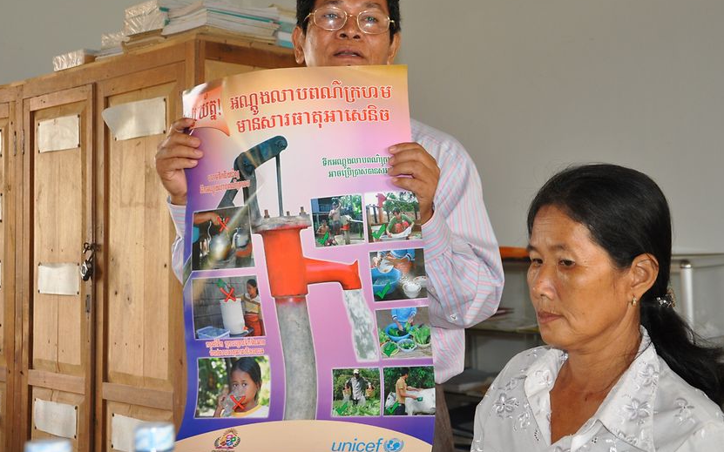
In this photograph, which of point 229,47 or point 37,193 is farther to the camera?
point 37,193

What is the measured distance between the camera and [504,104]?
407 centimetres

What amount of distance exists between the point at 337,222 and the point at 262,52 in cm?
187

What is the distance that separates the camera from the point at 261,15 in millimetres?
3177

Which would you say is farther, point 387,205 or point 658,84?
point 658,84

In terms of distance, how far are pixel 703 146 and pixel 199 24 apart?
2.15m

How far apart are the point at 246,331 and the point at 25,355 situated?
2.86 meters

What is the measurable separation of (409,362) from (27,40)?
4252 mm

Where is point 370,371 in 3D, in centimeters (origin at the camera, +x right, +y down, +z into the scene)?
(2, 27, 145)

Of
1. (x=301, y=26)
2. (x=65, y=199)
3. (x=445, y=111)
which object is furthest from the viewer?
(x=445, y=111)

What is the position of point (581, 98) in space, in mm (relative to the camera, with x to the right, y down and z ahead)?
(1050, -608, 3746)

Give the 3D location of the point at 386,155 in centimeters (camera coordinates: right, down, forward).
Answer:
(5, -14, 153)

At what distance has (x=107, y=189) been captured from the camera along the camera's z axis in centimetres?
346

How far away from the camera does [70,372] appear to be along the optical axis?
3.62 meters

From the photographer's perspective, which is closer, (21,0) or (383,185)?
(383,185)

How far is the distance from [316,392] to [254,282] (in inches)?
9.3

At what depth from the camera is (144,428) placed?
2.36 ft

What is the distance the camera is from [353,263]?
1464 mm

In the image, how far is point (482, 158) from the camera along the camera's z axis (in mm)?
4190

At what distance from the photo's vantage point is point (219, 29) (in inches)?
120

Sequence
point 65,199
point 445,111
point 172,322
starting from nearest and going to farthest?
point 172,322 → point 65,199 → point 445,111

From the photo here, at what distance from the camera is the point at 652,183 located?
4.89 feet

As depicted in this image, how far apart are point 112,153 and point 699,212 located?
100 inches
